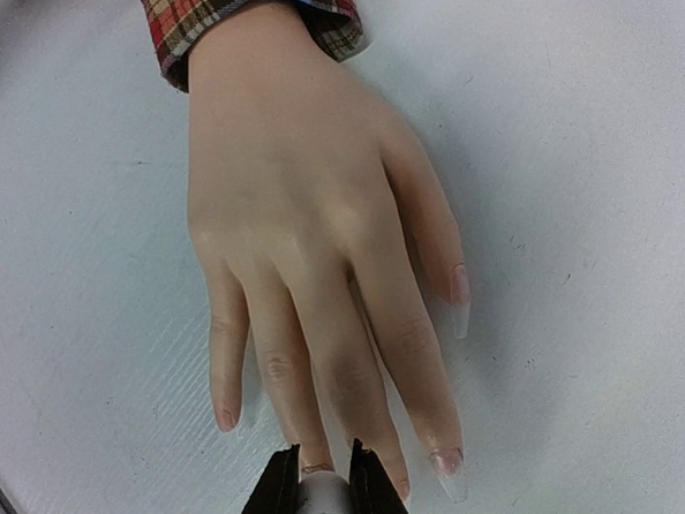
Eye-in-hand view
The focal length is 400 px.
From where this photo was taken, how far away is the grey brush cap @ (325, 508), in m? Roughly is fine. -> 0.07
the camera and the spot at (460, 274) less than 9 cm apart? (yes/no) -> no
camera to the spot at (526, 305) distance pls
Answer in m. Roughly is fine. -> 0.14
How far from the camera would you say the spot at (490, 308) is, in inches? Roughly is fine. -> 5
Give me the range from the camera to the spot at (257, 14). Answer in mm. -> 129
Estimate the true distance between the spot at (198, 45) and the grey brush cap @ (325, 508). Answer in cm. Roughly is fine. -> 15
